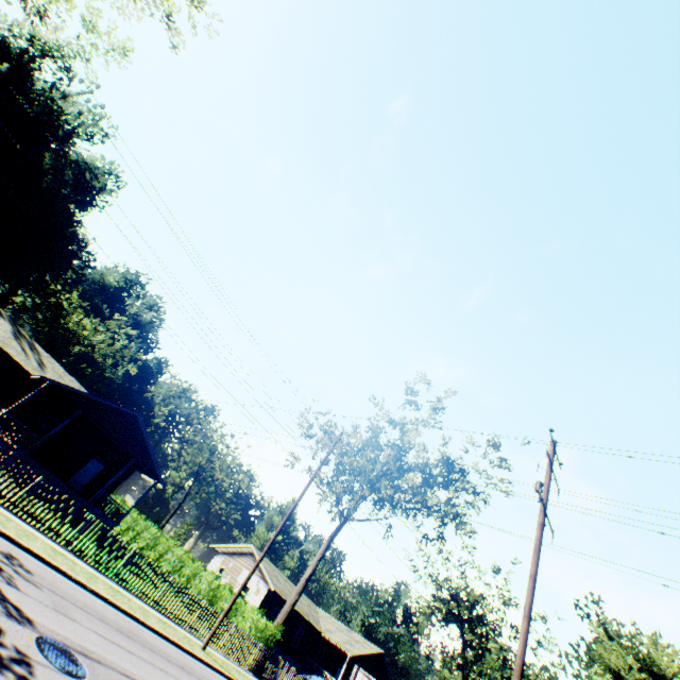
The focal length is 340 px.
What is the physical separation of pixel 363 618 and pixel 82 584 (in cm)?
8264

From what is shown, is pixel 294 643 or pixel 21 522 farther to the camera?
pixel 294 643

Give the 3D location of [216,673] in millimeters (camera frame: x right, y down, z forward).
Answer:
(-4827, 12989, 13258)

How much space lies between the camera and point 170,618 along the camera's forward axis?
15.3 m

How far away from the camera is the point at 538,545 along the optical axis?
10.5 meters

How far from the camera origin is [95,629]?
8258 millimetres

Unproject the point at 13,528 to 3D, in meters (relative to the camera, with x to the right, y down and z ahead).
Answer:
(-9.76, 5.63, 10.16)

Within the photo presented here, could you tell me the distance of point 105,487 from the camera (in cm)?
2302

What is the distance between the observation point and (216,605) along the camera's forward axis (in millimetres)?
21859

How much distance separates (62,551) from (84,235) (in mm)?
85707

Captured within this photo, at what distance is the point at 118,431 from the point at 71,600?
1717 centimetres

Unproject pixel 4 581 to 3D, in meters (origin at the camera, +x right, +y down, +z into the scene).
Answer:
(-6.92, 4.99, 7.02)

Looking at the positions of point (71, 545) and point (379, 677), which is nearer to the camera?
point (71, 545)

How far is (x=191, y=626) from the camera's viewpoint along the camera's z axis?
644 inches

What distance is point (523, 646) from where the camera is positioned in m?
8.89

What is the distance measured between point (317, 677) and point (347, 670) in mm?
17104

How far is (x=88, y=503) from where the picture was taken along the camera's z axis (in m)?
22.2

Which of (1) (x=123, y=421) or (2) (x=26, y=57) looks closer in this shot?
(1) (x=123, y=421)

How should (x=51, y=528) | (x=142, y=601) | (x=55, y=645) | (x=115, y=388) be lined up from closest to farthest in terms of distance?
(x=55, y=645) → (x=51, y=528) → (x=142, y=601) → (x=115, y=388)

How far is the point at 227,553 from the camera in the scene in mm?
40219

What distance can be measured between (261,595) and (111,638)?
31.2 m

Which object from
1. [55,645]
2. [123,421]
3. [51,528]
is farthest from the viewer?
[123,421]

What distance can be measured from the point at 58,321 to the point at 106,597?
54676 mm
